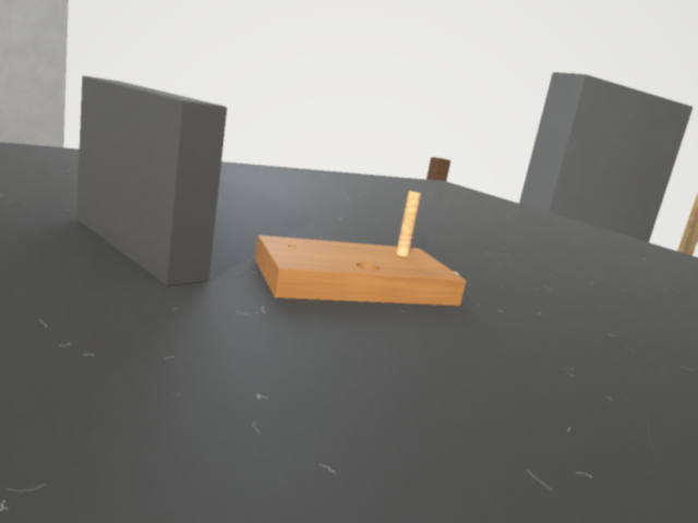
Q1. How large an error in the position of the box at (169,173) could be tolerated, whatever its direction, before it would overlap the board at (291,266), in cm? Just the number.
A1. 3.4

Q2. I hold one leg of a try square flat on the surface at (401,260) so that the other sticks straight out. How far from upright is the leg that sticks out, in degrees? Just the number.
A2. 1

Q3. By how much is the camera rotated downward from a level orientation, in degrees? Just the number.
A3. 16

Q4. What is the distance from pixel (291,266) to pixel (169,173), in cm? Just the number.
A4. 8.0

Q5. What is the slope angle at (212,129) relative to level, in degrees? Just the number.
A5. 90

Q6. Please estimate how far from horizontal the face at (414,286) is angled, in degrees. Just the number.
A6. 90

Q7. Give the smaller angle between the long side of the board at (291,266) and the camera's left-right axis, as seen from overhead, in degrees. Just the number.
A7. 19

